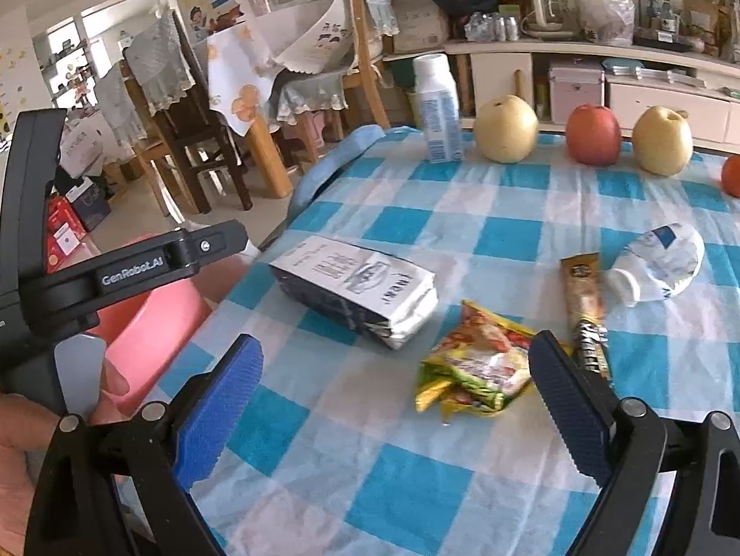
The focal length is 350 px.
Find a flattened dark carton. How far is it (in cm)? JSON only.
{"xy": [357, 297], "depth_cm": 23.2}
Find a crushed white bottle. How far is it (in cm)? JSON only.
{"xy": [658, 263], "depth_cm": 20.7}
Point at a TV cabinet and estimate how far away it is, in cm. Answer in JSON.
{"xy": [622, 82], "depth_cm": 100.8}
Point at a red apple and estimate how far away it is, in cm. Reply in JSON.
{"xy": [594, 134], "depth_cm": 33.3}
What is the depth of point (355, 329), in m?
0.251
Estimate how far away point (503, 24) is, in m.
1.075
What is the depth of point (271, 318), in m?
0.282
